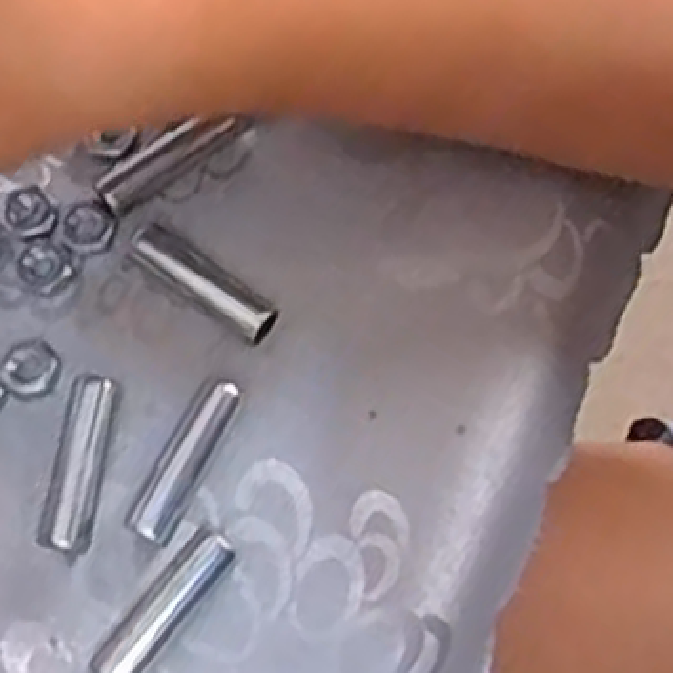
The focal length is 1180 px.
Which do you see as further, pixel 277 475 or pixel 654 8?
pixel 277 475

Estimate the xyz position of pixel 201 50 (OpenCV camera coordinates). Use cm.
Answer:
(-2.7, -5.7, 23.1)

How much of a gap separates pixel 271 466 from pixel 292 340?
0.103 feet

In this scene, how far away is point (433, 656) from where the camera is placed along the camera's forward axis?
0.899 ft

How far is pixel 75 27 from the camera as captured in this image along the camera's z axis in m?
0.218

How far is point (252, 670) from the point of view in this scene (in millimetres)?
269

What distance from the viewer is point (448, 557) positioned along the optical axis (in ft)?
0.913

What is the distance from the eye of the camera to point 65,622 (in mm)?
272

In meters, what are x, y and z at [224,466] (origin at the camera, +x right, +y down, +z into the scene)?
(-0.026, 0.030, 0.280)

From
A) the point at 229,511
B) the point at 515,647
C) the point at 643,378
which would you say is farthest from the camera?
the point at 643,378

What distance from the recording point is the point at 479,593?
28.5 centimetres

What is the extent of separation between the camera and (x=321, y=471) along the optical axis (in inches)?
11.03

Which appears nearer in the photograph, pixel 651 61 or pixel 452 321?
pixel 651 61

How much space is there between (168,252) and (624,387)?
0.890m

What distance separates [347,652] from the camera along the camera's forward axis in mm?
269

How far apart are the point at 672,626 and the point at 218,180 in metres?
0.188

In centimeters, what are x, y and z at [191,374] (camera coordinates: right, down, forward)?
(-3.5, 0.9, 28.7)

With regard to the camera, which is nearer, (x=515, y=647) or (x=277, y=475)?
(x=277, y=475)

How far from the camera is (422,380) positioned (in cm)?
28.7

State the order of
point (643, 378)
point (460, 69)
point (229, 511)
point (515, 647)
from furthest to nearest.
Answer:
point (643, 378)
point (515, 647)
point (229, 511)
point (460, 69)

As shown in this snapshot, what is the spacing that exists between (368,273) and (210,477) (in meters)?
0.063

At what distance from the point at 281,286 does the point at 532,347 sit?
6.4 centimetres
